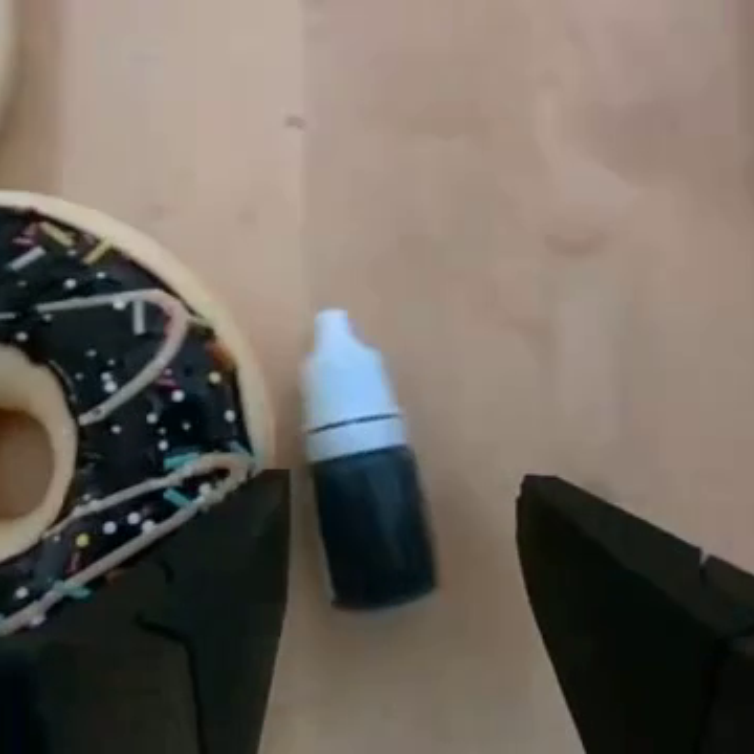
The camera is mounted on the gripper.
### Before grasping, in my camera's picture, do I need to go up or down to point straight at the white cap located at x=352, y=409?
The gripper should go up.

### Depth reading at the white cap located at x=352, y=409?
Approximately 4.3 in.

### Sideways move to line up with the white cap located at x=352, y=409, please.
Approximately 0.3 in left.

